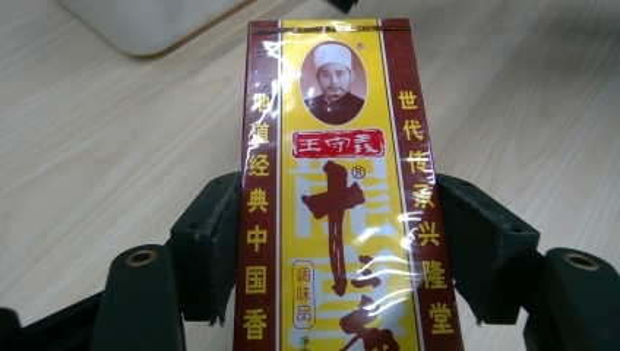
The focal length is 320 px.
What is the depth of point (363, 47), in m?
0.10
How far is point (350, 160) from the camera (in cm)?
8.5
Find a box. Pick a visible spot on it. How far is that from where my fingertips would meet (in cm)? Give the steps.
Where the fingertips would meet: at (337, 196), depth ≈ 11.4 cm
Box: at (345, 288), depth ≈ 7.3 cm
Forward = object depth − fingertip depth = 7.3 − 11.4 = -4.1 cm
Right of the fingertips ≈ -0.1 cm
Down from the fingertips ≈ 1.9 cm
Total distance = √(forward² + right² + down²) = √((-4.1)² + (-0.1)² + 1.9²) = 4.5 cm
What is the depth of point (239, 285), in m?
0.07
